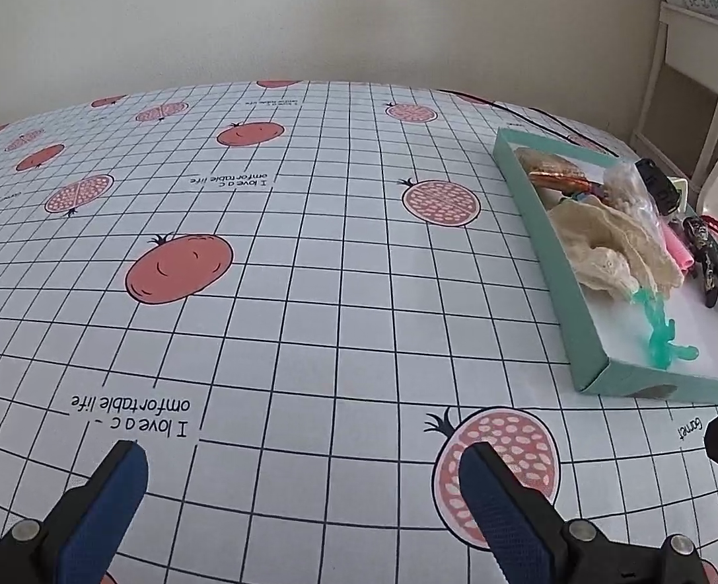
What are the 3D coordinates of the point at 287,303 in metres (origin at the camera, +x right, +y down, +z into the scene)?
(-0.040, 0.006, 0.223)

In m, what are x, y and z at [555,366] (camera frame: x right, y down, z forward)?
(0.112, 0.039, 0.206)

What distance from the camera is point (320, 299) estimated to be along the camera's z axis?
0.745ft

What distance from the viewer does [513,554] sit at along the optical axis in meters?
0.074

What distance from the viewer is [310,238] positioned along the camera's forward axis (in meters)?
0.269

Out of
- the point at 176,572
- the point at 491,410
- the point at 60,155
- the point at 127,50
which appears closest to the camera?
the point at 176,572

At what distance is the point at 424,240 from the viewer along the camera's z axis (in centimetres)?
27.8

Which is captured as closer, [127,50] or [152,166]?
[152,166]

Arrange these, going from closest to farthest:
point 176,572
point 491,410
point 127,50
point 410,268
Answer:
point 176,572
point 491,410
point 410,268
point 127,50

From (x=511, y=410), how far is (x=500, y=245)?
0.450 ft

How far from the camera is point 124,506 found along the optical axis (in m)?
0.080

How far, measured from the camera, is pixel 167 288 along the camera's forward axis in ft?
0.733

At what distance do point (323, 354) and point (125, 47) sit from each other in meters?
0.690

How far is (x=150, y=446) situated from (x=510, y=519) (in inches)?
5.75

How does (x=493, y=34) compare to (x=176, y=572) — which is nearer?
(x=176, y=572)

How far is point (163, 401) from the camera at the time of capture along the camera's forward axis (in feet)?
0.551

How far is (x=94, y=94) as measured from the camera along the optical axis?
1.900 ft

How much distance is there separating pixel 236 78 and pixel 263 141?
32.5cm

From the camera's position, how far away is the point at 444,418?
17.9cm

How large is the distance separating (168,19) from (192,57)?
0.088 meters

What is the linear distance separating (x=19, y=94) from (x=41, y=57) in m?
0.106

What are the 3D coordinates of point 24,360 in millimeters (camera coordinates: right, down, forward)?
(-190, 36, 171)

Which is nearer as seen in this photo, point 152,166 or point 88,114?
point 152,166
